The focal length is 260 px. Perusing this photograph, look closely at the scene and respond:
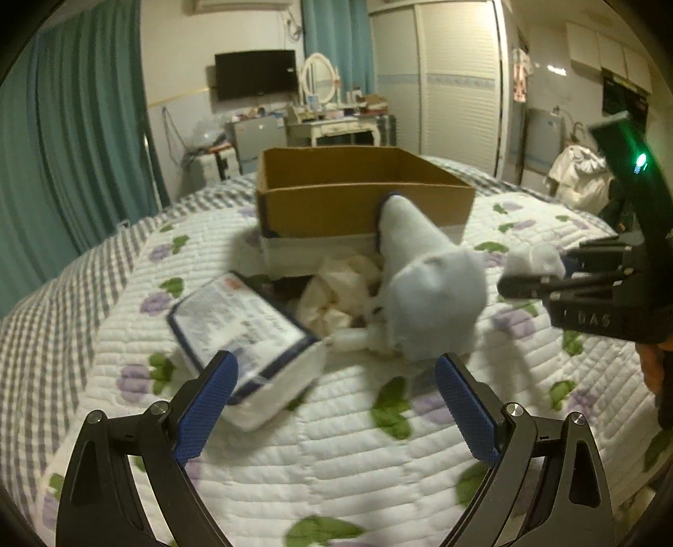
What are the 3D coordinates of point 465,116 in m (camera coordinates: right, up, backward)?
(1.148, 1.451, -1.711)

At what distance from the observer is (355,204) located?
0.660 ft

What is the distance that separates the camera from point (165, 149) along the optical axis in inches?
56.87

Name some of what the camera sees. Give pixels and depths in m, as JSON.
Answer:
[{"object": "bed", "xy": [336, 463], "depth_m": 0.142}]

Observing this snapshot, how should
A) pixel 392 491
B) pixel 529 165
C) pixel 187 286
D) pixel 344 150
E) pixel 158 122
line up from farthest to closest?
pixel 529 165 → pixel 158 122 → pixel 344 150 → pixel 187 286 → pixel 392 491

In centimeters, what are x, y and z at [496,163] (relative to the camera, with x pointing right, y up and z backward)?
(139.4, 102.2, -172.9)

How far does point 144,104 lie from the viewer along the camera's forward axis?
1156 millimetres

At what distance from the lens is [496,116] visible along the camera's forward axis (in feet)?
4.864

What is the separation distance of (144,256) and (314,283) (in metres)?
0.292

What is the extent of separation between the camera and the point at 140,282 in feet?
0.922

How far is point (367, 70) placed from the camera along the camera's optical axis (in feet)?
6.724

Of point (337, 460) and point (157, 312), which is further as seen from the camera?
point (157, 312)

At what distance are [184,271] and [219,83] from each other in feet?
6.459

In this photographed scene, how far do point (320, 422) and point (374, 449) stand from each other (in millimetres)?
43

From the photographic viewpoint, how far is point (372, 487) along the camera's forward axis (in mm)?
127

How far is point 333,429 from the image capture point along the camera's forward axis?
0.159 metres

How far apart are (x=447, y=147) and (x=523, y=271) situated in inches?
96.07

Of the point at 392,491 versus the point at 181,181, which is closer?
the point at 392,491
